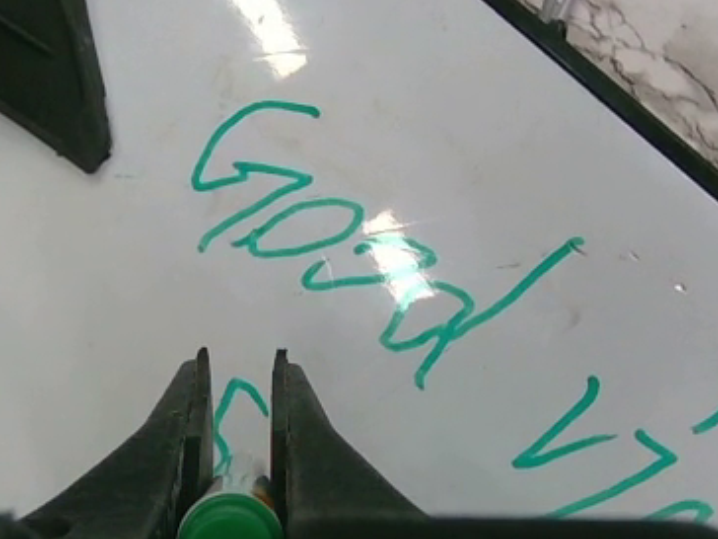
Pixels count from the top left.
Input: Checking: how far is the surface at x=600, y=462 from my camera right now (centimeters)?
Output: 20.1
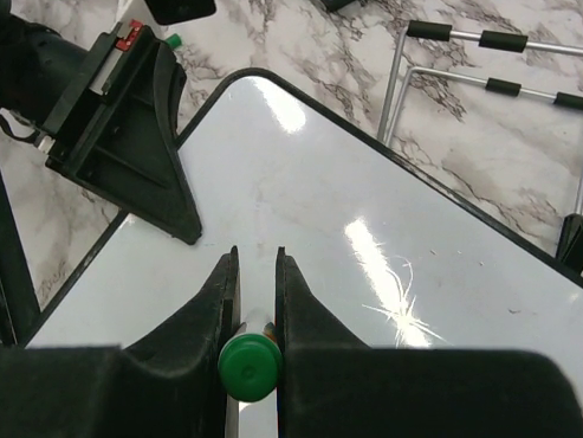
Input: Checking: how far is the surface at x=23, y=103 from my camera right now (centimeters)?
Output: 28.0
